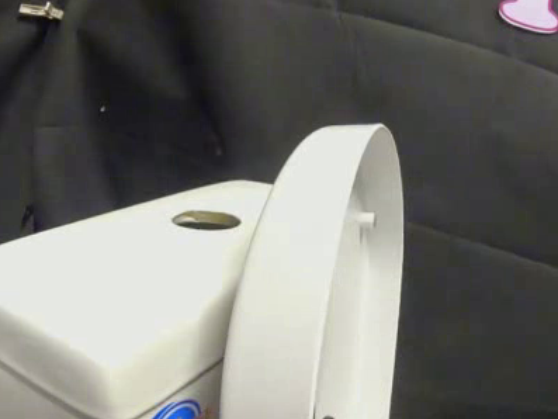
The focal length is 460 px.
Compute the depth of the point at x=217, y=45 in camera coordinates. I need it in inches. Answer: Depth: 31.2 in.
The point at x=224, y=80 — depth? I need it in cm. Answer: Close to 79.9 cm.
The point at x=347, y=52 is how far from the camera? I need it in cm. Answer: The depth is 73.8 cm.
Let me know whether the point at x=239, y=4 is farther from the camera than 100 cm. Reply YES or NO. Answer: NO
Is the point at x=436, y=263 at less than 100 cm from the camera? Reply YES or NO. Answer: YES
